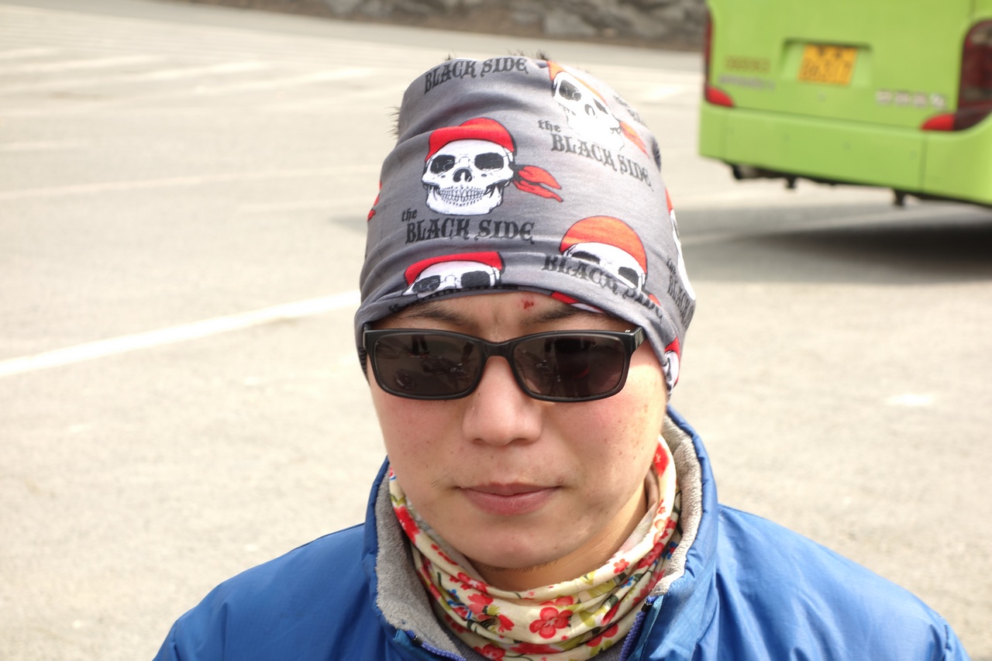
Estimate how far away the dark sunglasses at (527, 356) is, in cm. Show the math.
Endpoints: (371, 367), (629, 365)
Physical size ≈ 13.9 cm
Size in pixels = √((629 − 371)² + (367 − 365)²) = 258 px
Focal length ≈ 2140 px
Distance = focal length × physical size ÷ size in pixels = 2140 × 13.9 ÷ 258 = 115.3 cm
